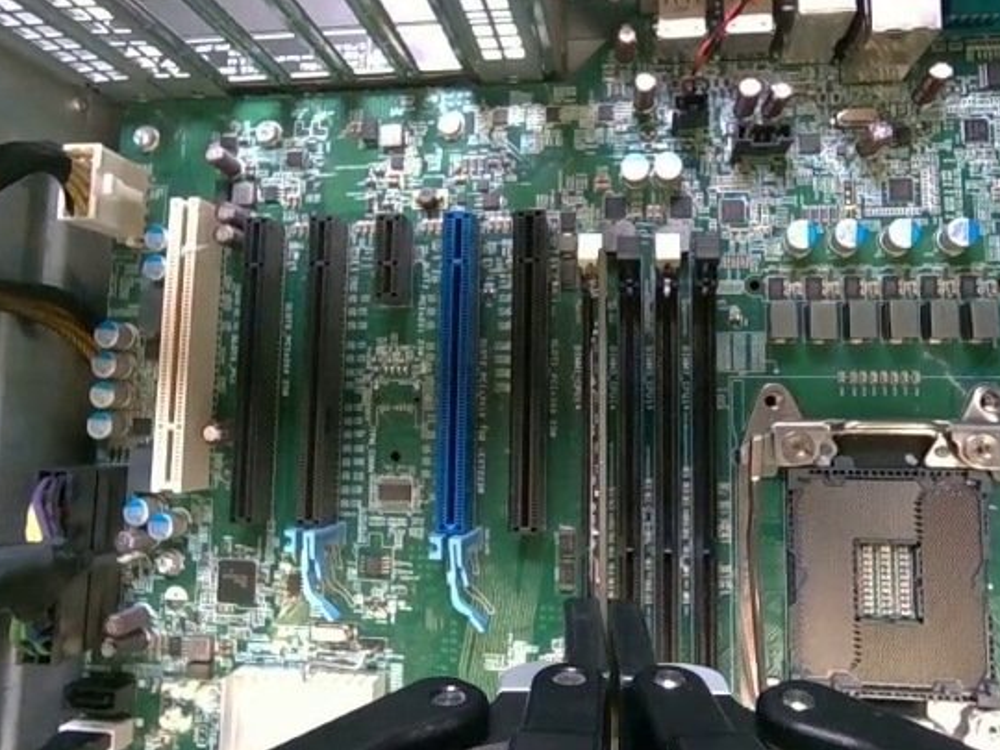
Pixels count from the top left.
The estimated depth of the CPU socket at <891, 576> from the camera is 0.19 m.
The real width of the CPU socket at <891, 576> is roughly 0.05 m.
